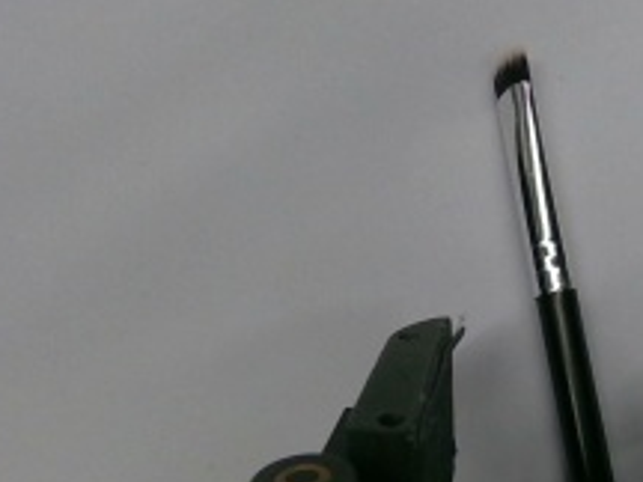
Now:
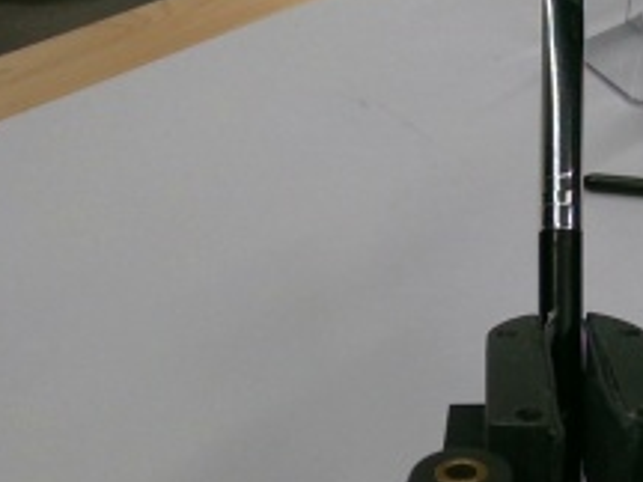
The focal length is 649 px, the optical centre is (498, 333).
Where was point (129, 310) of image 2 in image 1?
[27, 42]
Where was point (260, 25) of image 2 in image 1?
out of view
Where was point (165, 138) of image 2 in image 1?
out of view
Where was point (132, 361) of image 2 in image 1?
[53, 144]
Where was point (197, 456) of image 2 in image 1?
[202, 324]
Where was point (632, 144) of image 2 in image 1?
out of view
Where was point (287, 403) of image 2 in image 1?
[346, 223]
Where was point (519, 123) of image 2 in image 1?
out of view
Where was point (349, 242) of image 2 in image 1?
out of view
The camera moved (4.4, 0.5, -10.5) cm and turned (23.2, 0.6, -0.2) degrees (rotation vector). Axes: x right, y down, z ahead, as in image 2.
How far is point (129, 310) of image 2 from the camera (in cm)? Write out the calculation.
Match in image 1: (27, 42)
Lens distortion: small
Without the rotation = (27, 42) rotated by (-23.2, -0.6, 0.2) degrees = (59, 320)
Disparity in x = 59 - 129 = -70 px
Pixels from centre = 59 - 498 = -439 px
Depth = (focal length * move right - pixels from centre * move ahead) / disparity = (649 * 4.4 - (-439) * (-10.5)) / (-70) = (2855.6 - 4609.5) / (-70) = -1753.9 / (-70) = 25.1 cm
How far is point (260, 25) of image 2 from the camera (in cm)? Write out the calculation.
Match in image 1: out of view, so can't triangulate
Estimated depth ~ 35.4 cm
